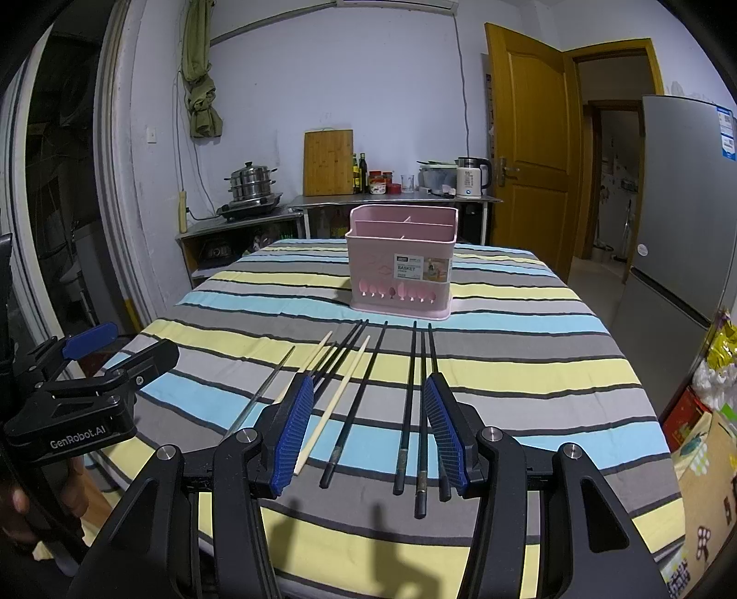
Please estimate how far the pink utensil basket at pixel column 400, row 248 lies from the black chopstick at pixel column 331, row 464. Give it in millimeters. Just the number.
260
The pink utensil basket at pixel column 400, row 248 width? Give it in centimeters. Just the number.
13.7
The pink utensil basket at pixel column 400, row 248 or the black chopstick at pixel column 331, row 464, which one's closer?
black chopstick
